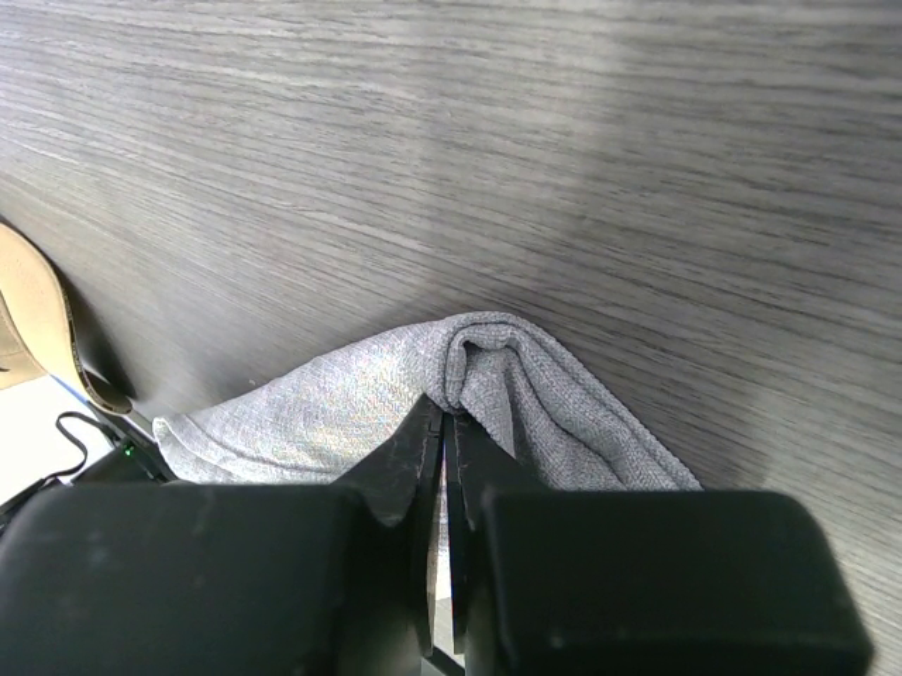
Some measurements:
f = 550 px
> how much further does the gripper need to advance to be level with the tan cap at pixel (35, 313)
approx. 171 millimetres
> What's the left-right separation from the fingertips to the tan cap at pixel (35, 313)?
left: 286 millimetres
